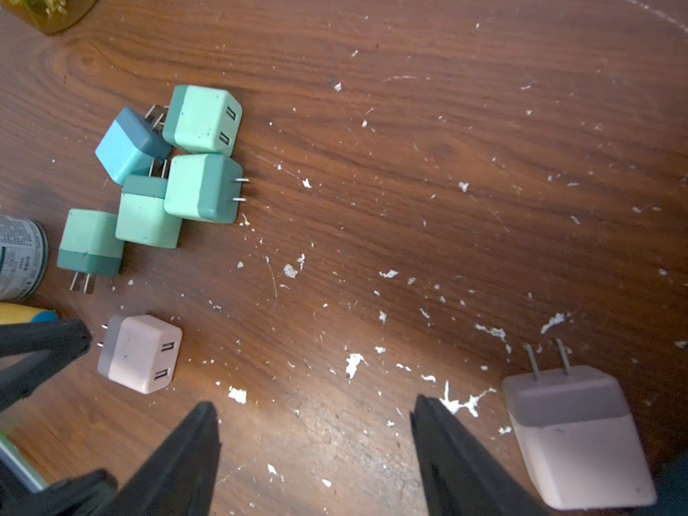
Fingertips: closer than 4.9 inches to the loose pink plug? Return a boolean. false
